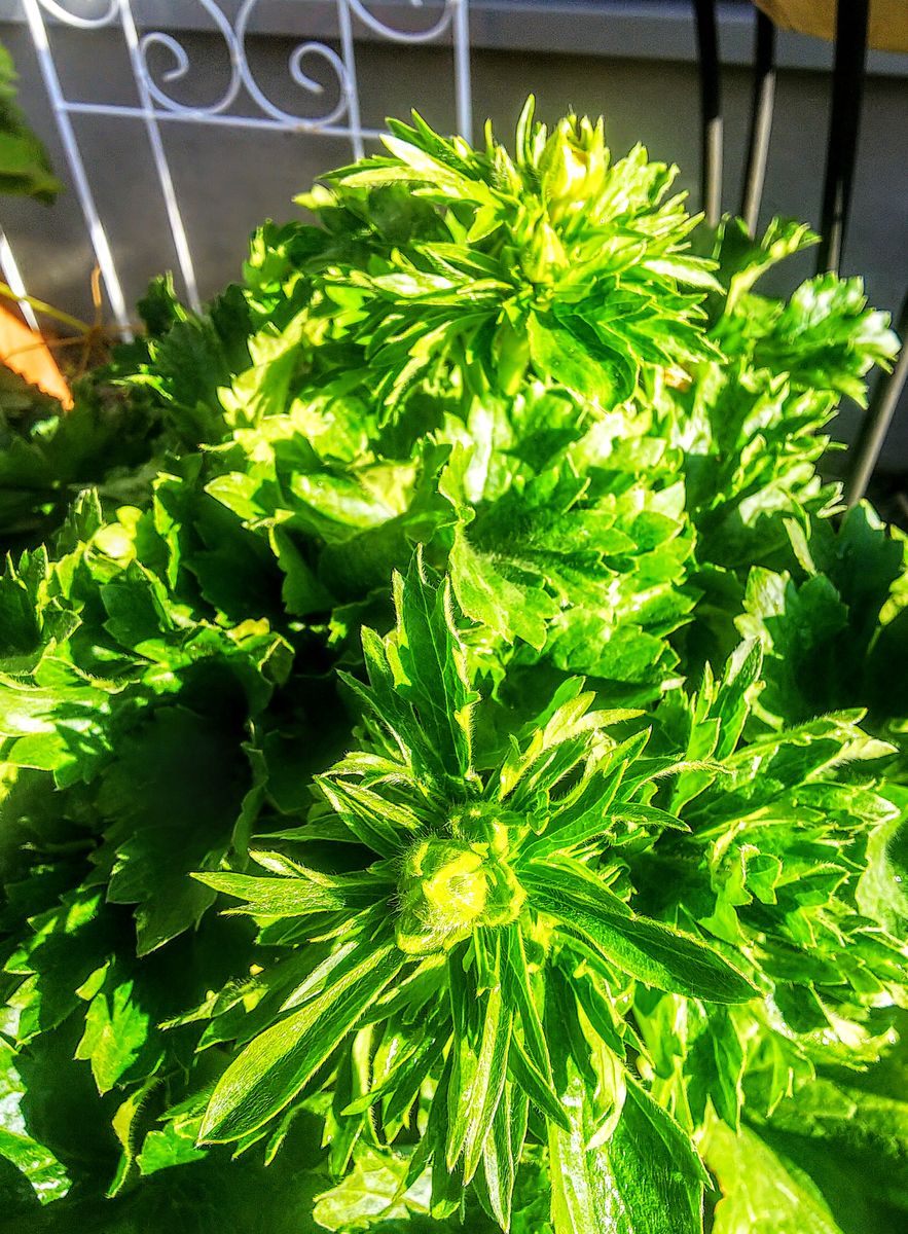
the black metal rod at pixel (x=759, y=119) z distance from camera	1.22 metres
